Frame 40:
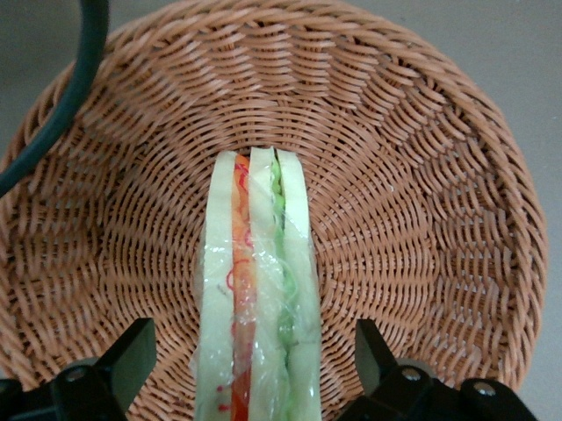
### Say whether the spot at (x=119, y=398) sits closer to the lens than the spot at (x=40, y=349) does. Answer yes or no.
yes

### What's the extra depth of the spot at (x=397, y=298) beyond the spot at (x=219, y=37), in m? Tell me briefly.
Looks like 0.047 m.

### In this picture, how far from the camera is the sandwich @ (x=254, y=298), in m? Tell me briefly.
0.137 m.

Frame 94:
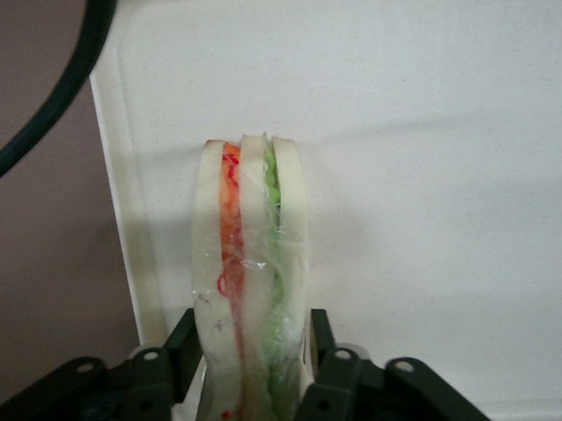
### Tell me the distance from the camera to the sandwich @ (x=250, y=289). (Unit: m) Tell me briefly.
Looks like 0.131 m.

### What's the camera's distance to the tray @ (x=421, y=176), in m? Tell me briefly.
Close to 0.182 m.

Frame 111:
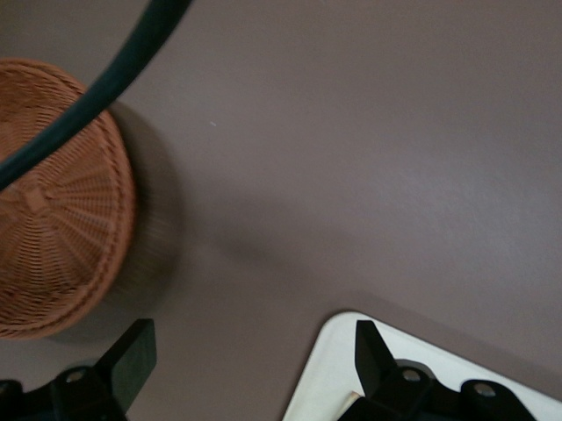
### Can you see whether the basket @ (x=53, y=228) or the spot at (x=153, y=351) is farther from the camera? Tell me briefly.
The basket @ (x=53, y=228) is farther.

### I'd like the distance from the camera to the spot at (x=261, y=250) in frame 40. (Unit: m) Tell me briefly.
Roughly 0.152 m from the viewpoint.

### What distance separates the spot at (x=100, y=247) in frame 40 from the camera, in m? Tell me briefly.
Around 0.216 m.

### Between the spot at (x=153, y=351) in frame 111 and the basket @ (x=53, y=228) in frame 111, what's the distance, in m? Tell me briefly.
It comes to 0.321 m.

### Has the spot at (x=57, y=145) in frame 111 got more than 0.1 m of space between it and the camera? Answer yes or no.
yes

